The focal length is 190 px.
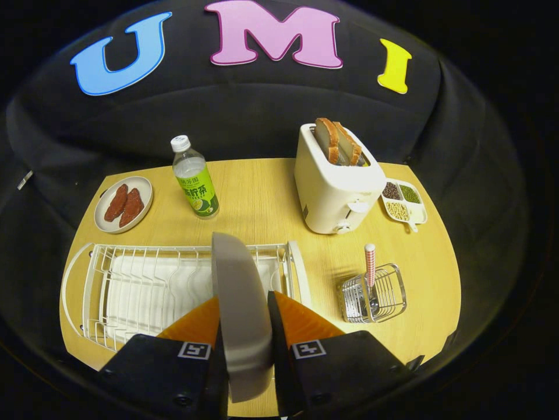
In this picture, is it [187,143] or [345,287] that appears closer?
[187,143]

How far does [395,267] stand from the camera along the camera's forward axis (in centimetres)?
25.0

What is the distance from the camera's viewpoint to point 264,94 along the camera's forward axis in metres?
0.418

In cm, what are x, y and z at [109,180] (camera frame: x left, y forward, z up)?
(59.4, 46.8, 13.3)

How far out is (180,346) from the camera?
53mm

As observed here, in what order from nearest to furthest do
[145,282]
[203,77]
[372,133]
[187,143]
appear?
[187,143] < [145,282] < [203,77] < [372,133]

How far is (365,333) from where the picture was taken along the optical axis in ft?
0.214

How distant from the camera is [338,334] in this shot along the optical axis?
0.075 meters

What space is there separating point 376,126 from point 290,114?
1.081ft

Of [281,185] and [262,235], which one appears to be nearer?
[262,235]

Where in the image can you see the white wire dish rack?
(148, 287)

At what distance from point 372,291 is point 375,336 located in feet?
0.357

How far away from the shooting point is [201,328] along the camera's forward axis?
0.077 metres

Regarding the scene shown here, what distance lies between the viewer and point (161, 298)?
10.57 inches

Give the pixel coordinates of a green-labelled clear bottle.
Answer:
[194,177]

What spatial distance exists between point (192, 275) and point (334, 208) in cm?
28.9

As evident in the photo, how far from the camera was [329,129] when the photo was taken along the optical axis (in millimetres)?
284

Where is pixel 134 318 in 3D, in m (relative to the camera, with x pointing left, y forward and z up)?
(0.272, 0.227, -0.243)

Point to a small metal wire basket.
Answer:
(373,295)

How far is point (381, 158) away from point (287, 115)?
0.472 metres

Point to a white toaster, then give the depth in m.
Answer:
[335,183], 0.274 m

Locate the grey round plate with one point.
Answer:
(240,303)
